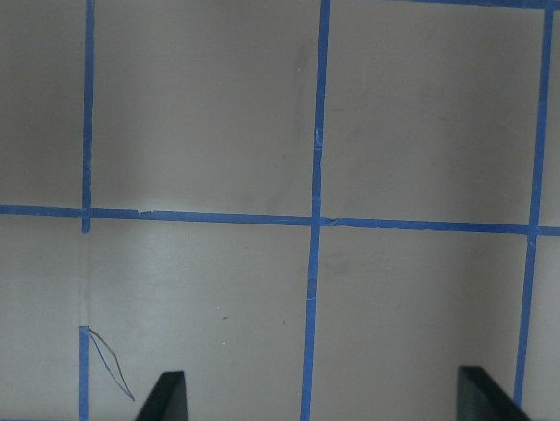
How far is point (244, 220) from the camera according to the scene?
483mm

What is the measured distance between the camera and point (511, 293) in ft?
1.600

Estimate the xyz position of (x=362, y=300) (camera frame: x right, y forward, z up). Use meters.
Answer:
(0.091, 0.488, -0.099)

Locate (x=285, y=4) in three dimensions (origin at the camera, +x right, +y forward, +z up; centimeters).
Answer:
(0.6, 46.7, 21.5)

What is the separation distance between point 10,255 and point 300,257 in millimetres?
315

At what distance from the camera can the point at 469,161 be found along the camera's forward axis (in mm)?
478

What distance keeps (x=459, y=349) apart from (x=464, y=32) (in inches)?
13.58

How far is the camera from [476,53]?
0.470m

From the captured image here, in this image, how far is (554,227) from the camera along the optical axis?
48.2 centimetres

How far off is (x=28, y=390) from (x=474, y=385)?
0.519 m

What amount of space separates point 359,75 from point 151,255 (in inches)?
11.62

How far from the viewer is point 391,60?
0.470 m

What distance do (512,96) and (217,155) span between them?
0.322 metres

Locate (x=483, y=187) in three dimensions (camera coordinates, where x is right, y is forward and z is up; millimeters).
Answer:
(221, 479, 25)

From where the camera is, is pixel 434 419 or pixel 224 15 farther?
pixel 434 419

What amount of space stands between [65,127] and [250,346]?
308 millimetres

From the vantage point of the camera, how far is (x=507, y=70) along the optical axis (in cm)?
47.1

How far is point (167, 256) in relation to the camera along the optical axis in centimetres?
48.6

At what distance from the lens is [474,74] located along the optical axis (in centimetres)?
47.1
